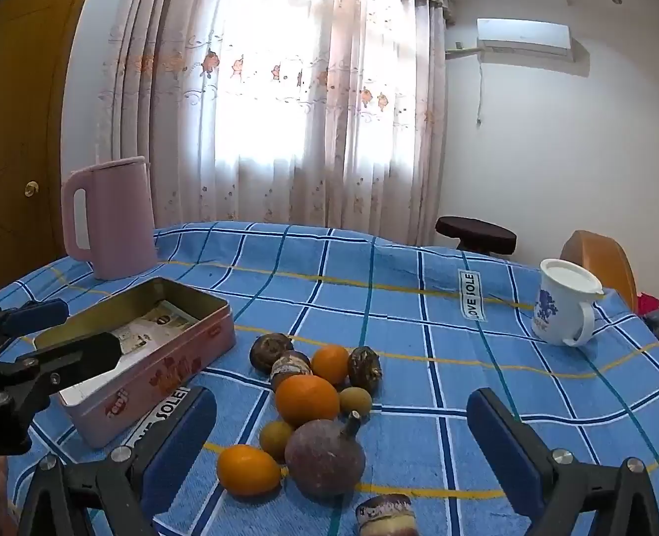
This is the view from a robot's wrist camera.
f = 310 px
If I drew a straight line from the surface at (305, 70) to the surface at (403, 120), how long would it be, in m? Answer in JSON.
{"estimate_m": 0.91}

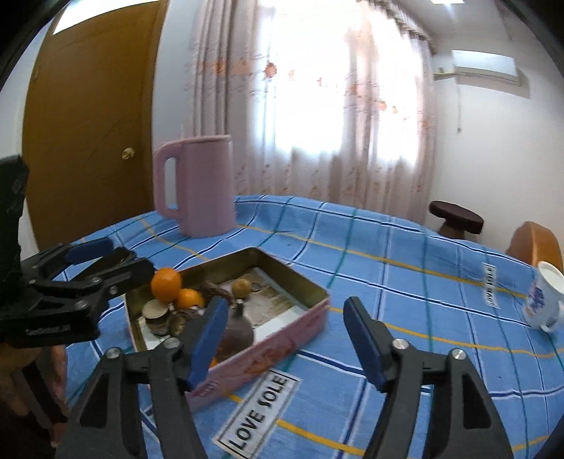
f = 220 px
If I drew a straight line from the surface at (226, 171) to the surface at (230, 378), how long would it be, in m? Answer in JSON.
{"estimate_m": 0.39}

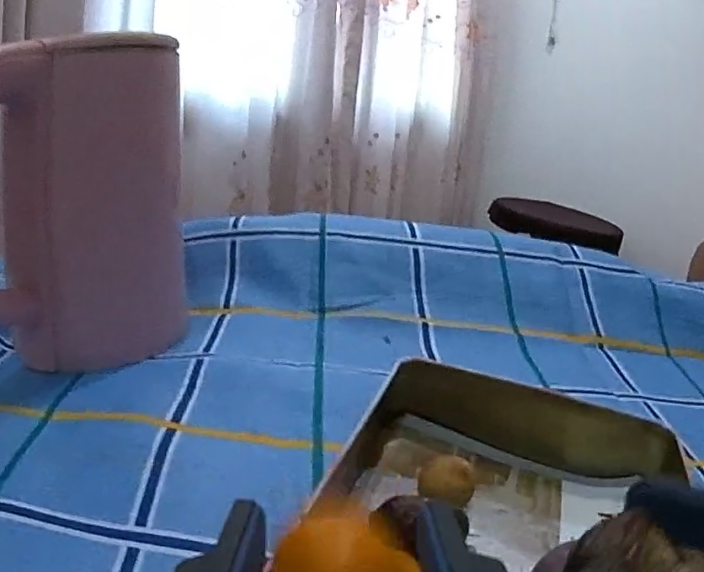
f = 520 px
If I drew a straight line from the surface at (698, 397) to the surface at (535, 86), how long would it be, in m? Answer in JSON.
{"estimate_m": 2.39}

